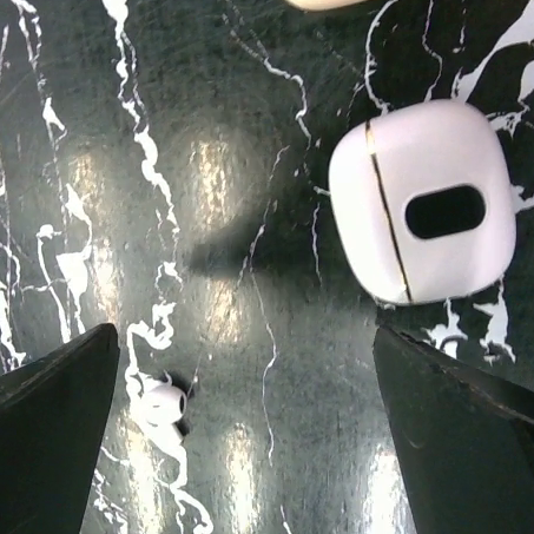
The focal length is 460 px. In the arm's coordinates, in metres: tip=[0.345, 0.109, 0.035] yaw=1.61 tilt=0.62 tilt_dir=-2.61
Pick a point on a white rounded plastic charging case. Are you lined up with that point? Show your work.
White rounded plastic charging case: pixel (423, 203)
Spot straight below the gripper: (262, 306)
Gap right in the picture ≈ 0.051 m
Gap up in the picture ≈ 0.045 m
Picture right, in the arm's axes = (cos(yaw), sin(yaw)) = (cos(1.61), sin(1.61)) = (-0.039, 0.999)
Picture up, in the arm's axes = (-sin(yaw), cos(yaw)) = (-0.999, -0.039)
Move = gap right · picture right + gap up · picture up = 0.051 · (-0.039, 0.999) + 0.045 · (-0.999, -0.039) = (-0.047, 0.049) m
New position = tip + move = (0.345, 0.109) + (-0.047, 0.049) = (0.298, 0.158) m
Length of the move = √((-0.047)² + 0.049²) = 0.068 m
Lined up (within 0.02 m)? 0.068 ≥ 0.02, so no
